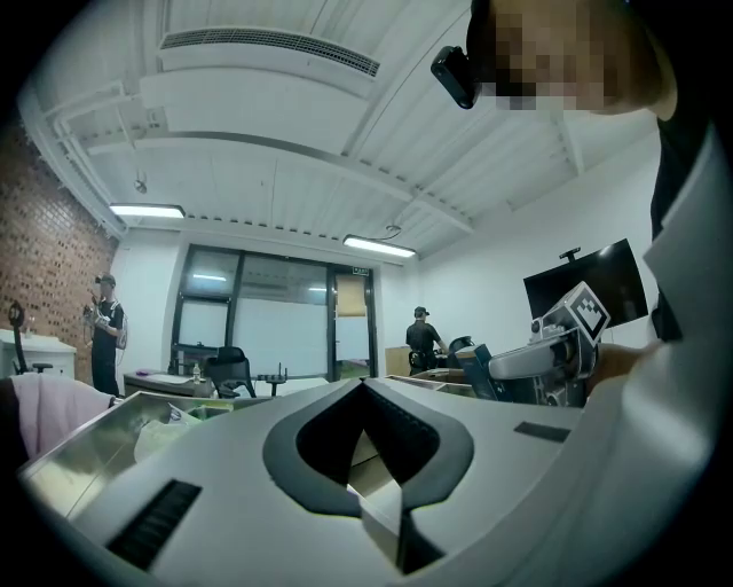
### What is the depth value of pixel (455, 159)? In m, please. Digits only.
1.540

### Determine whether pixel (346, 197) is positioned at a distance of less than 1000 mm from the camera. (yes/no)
no

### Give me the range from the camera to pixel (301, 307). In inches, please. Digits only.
117.8

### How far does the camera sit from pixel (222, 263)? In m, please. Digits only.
2.438

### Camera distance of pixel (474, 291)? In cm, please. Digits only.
263.5

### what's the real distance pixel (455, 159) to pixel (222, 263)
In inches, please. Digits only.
145.8

